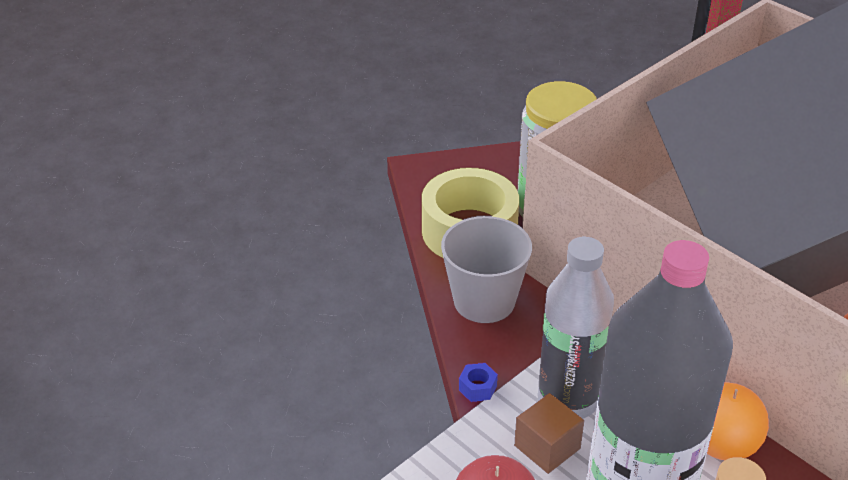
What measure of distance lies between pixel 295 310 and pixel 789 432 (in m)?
1.357

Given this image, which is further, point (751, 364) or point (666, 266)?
point (751, 364)

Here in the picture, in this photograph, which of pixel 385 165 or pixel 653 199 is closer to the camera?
pixel 653 199

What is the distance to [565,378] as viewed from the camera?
39.43 inches

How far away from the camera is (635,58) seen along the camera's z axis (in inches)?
114.65

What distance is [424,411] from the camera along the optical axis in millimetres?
2026

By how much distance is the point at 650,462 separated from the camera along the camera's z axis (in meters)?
0.824

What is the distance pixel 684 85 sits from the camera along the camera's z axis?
1.138 m

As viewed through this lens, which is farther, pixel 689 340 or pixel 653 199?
pixel 653 199

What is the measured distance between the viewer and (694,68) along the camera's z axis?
4.047ft

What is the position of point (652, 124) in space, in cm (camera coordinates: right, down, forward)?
(25.2, -12.7, 122.9)

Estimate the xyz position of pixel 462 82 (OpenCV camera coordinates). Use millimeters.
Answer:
(98, -400, 2834)

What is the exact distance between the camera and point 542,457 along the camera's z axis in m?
0.984

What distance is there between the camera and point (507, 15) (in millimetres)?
3083

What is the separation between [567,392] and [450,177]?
322 mm

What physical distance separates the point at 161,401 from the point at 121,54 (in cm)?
123.6

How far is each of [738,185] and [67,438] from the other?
1.385 meters

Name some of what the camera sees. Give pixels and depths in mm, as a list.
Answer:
- cup (485,256): 1161 mm
- bottle (662,375): 765 mm
